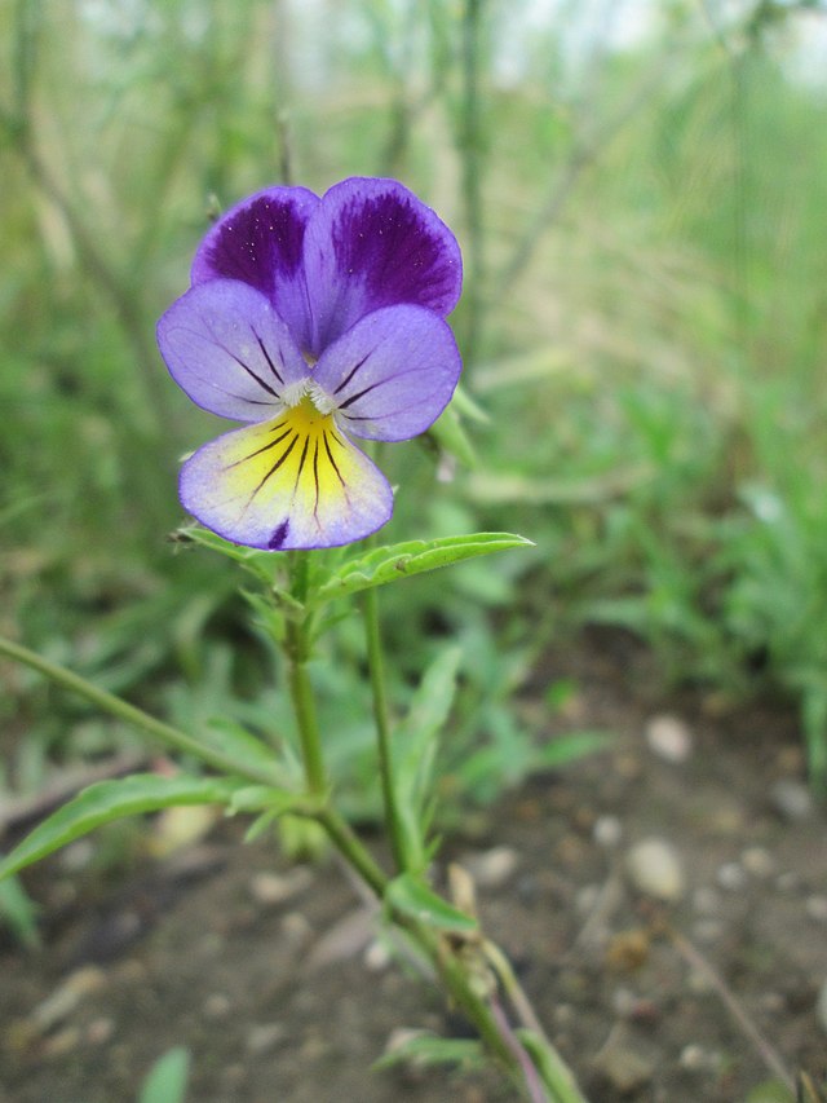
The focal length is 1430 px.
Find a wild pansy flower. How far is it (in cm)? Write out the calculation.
Position in the image: (313, 357)
Opposite edges: (256, 546), (365, 179)
Size in the image = √((365 - 256)² + (546 - 179)²) = 383 px
Real size ≈ 2.6 cm
Depth = focal length × real size / size in the image = 1430 × 2.6 / 383 = 9.7 cm
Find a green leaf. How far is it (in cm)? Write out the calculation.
Position in the image: (423, 749)
Opposite edges: (410, 865), (441, 653)
Size in the image = √((441 - 410)² + (865 - 653)²) = 214 px
Real size ≈ 1.9 cm
Depth = focal length × real size / size in the image = 1430 × 1.9 / 214 = 12.7 cm
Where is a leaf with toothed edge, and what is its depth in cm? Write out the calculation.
Position in the image: (412, 561)
Opposite edges: (314, 595), (529, 541)
Size in the image = √((529 - 314)² + (595 - 541)²) = 222 px
Real size ≈ 1.5 cm
Depth = focal length × real size / size in the image = 1430 × 1.5 / 222 = 9.7 cm
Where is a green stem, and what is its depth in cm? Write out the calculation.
Position in the image: (381, 726)
Opposite edges: (368, 591), (399, 868)
Size in the image = √((399 - 368)² + (868 - 591)²) = 279 px
Real size ≈ 2.2 cm
Depth = focal length × real size / size in the image = 1430 × 2.2 / 279 = 11.3 cm
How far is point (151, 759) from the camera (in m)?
0.19
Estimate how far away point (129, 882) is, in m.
0.17
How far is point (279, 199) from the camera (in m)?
0.10
